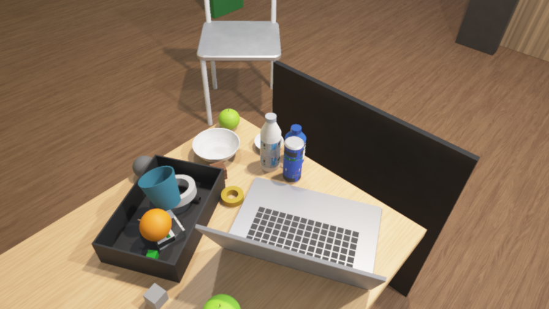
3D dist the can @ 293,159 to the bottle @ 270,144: 76 mm.
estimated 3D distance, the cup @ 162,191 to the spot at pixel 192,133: 1396 mm.
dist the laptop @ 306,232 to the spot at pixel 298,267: 122 mm.
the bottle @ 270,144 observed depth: 1068 mm.
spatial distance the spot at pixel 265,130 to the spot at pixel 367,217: 351 mm.
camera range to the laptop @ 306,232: 974 mm.
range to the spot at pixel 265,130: 1052 mm.
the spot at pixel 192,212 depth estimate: 1025 mm.
